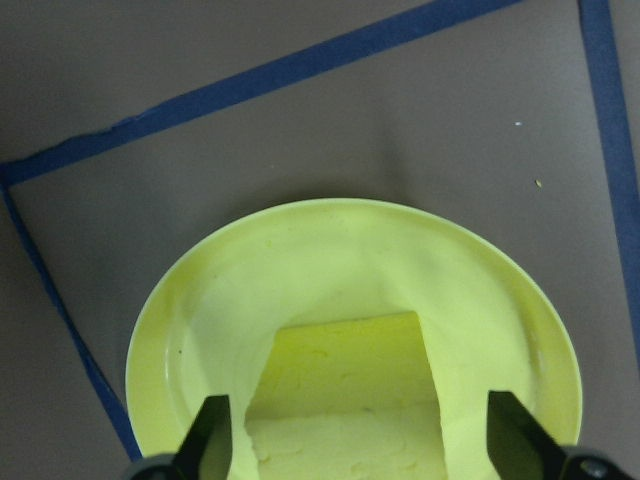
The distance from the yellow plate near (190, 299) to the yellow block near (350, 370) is 78 mm.
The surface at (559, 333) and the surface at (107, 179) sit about 197 mm from each other.
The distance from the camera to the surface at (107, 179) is 197 mm.
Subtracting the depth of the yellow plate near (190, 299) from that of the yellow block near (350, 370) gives -33 mm.
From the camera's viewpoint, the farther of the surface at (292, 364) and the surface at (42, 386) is the surface at (42, 386).
